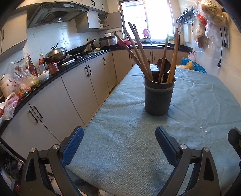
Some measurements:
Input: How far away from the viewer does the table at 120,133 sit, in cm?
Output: The table at 120,133 sits about 21.2cm away.
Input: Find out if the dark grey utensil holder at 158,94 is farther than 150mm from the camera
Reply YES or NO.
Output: YES
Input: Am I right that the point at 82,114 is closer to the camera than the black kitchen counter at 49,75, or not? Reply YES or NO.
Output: NO
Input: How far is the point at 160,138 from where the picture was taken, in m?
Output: About 0.095m.
